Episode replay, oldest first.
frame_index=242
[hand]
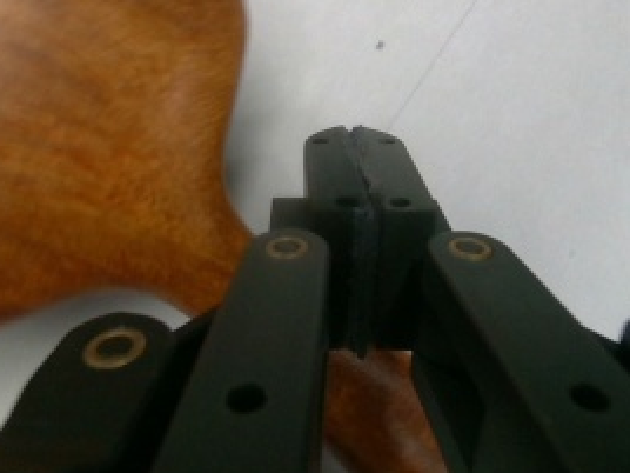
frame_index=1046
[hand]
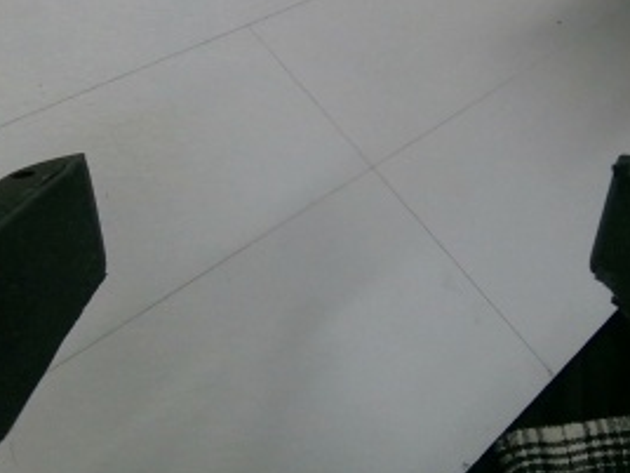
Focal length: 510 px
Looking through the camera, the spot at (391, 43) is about 25.2 centimetres away.
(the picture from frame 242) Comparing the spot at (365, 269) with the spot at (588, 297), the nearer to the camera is the spot at (365, 269).
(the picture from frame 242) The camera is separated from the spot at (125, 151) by 8.9 centimetres.
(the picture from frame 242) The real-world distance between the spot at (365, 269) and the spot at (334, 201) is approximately 1.3 centimetres.
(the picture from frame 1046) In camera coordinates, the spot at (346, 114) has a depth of 22.8 centimetres.
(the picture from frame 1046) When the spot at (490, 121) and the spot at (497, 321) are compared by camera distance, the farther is the spot at (490, 121).
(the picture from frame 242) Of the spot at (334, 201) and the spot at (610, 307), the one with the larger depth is the spot at (610, 307).
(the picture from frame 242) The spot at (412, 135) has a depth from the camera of 12.3 centimetres.
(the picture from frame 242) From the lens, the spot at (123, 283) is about 9.2 centimetres away.
